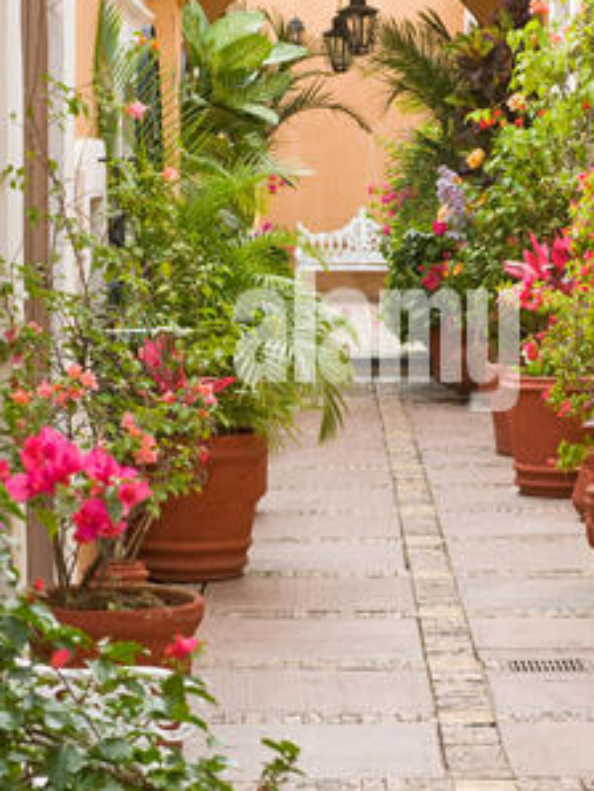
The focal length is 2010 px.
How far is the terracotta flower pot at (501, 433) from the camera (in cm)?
1205.5
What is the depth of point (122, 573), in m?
6.703
